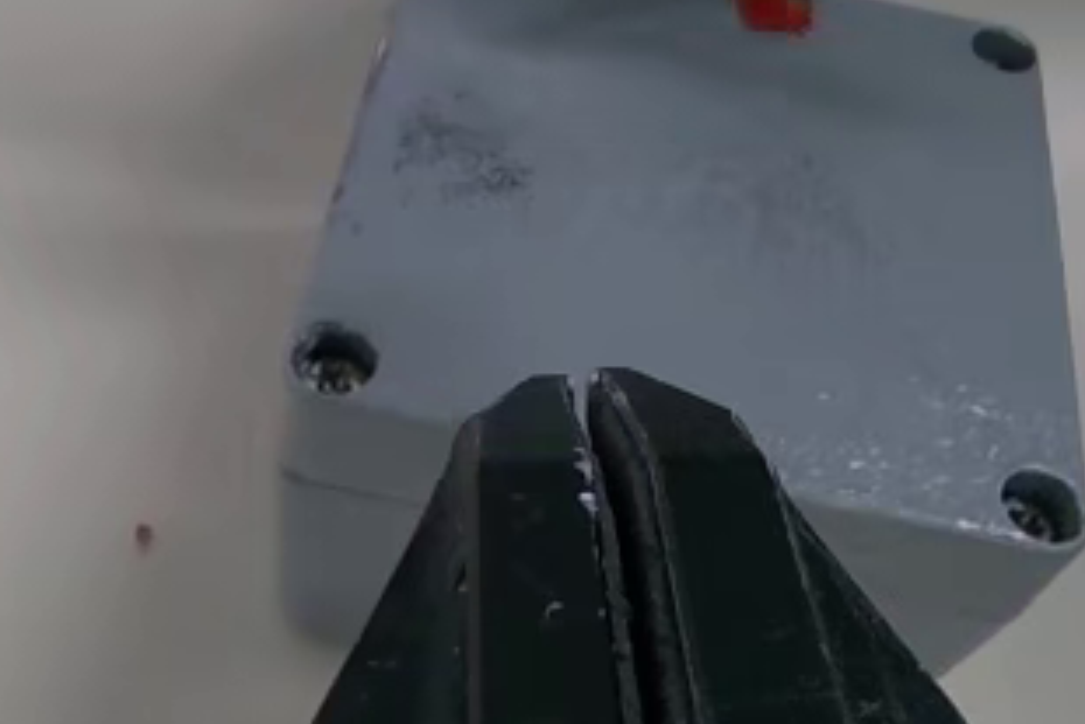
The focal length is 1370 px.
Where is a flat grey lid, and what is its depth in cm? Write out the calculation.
Location: (719, 222)
Opposite edges: (332, 200), (1059, 247)
Apparent size = √((1059 − 332)² + (247 − 200)²) = 729 px
Actual size ≈ 7.4 cm
Distance from the camera = focal length × actual size ÷ apparent size = 1370 × 7.4 ÷ 729 = 13.9 cm
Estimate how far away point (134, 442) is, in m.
0.160
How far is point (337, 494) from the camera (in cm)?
13.1
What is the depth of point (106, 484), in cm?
15.6
